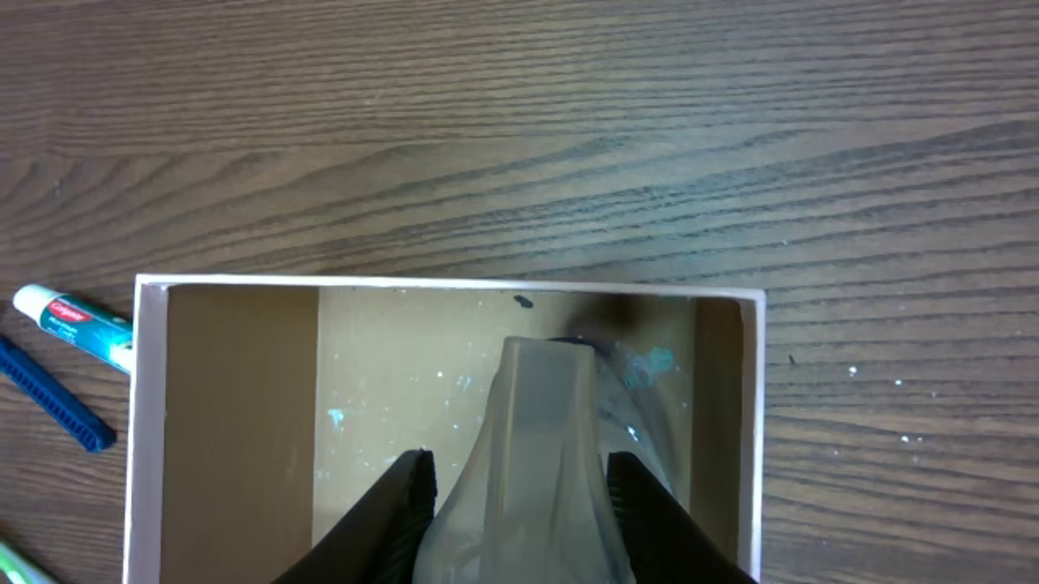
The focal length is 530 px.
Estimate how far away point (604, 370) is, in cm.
23.6
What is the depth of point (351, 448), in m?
0.258
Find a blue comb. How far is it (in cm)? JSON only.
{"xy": [26, 373], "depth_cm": 28.9}
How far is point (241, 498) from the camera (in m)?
0.210
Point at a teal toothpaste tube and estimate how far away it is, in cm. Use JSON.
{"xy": [85, 325], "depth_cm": 26.9}
